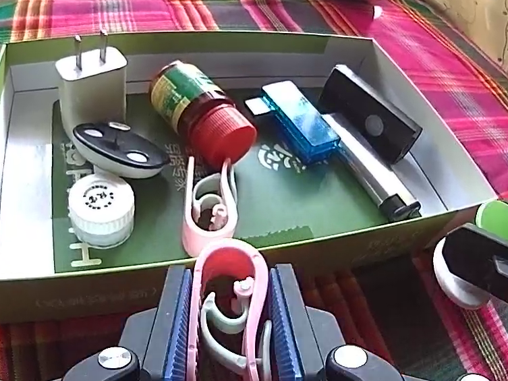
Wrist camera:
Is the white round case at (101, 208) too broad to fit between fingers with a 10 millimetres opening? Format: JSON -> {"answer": true}
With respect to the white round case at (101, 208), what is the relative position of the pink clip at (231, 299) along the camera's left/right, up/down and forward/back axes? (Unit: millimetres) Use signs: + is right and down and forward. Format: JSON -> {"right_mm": 51, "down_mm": 24, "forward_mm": -37}
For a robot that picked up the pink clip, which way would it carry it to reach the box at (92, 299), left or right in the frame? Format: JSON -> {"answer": "left"}
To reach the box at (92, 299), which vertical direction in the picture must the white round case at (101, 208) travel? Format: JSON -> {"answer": "down"}
